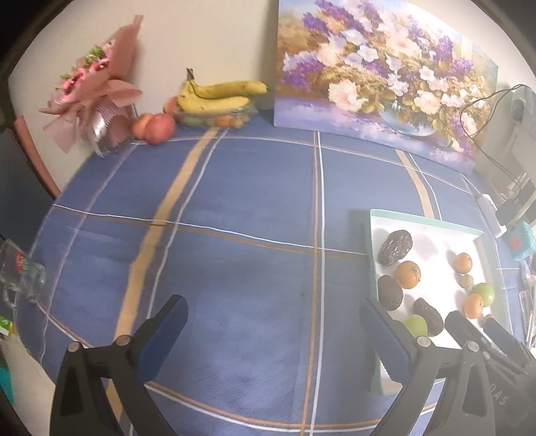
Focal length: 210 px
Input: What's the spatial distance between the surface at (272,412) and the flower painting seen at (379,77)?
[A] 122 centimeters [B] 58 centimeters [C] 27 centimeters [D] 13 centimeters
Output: B
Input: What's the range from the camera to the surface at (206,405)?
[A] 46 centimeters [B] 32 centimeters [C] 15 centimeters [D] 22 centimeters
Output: C
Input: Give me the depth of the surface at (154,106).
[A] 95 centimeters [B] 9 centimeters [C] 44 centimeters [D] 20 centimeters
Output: C
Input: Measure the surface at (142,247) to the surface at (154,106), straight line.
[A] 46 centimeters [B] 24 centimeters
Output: A
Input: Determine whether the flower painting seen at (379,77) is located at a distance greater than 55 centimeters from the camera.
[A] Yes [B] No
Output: B
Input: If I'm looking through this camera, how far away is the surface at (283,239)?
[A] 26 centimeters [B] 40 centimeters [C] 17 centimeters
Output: A
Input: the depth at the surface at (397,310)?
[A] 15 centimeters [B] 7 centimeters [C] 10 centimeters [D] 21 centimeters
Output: D
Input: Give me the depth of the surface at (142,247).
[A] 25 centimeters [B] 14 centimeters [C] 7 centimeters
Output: A
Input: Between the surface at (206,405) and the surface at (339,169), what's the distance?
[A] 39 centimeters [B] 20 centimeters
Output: A
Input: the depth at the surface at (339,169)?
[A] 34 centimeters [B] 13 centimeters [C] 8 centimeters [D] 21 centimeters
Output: A
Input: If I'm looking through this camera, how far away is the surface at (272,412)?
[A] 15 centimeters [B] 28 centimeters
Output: A
